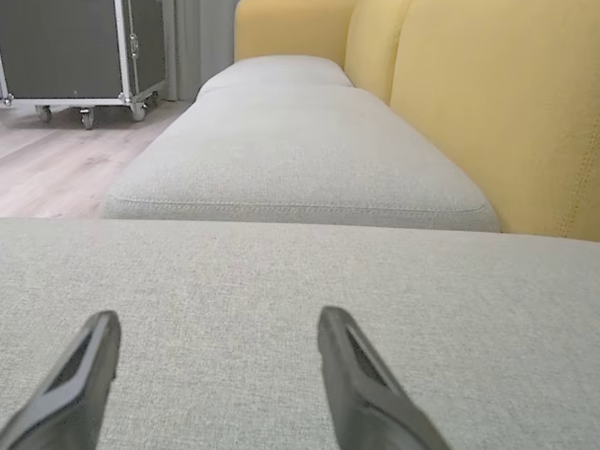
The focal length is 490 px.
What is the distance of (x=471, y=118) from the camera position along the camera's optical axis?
91.1 cm

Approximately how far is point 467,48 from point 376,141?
0.274 metres

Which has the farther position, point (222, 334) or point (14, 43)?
point (14, 43)

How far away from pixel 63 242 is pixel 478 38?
809 millimetres

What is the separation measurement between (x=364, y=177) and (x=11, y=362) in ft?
1.797

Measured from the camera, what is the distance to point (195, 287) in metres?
0.327

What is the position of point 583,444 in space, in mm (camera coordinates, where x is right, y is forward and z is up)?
(130, 236, -102)

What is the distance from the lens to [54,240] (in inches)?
15.65

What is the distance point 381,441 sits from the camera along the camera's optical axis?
0.076 m

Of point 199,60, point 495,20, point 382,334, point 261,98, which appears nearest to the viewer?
point 382,334

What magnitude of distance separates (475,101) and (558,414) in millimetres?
737

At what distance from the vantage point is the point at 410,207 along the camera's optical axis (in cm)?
66.8

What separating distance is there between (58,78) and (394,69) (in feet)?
5.930

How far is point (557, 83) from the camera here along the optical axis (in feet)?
2.156

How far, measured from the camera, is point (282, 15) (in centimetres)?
275.0

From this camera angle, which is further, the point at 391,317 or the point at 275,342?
the point at 391,317

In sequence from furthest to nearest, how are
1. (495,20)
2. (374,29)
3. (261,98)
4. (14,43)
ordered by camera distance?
(14,43) > (374,29) > (261,98) > (495,20)

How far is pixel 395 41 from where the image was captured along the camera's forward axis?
1660 millimetres

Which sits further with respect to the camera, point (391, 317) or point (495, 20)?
point (495, 20)

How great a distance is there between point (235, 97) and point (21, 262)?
39.92 inches

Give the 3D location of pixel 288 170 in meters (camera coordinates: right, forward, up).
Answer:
(-0.018, 0.711, 0.076)

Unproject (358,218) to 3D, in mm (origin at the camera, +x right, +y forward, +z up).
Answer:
(73, 659, 7)

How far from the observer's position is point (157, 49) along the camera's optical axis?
3.158 meters
